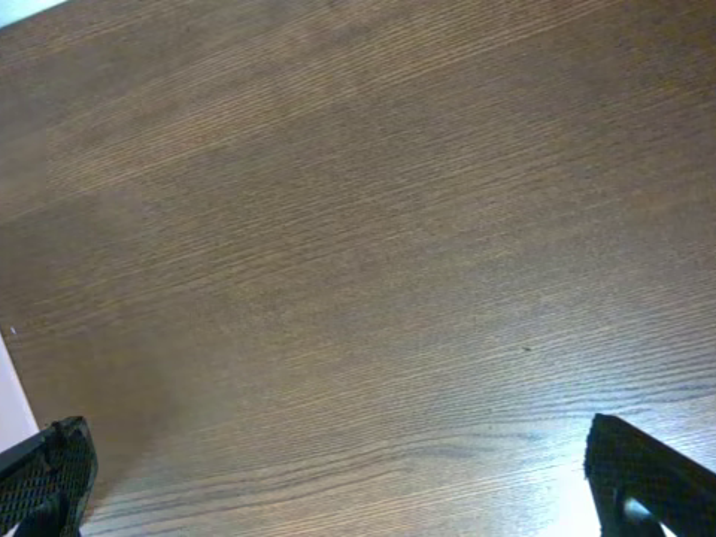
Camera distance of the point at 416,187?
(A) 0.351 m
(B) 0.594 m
A
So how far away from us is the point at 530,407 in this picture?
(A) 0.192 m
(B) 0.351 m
B
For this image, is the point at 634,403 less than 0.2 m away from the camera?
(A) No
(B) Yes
A
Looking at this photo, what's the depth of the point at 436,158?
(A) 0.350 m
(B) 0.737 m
A
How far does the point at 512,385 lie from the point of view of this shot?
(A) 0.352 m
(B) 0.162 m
A
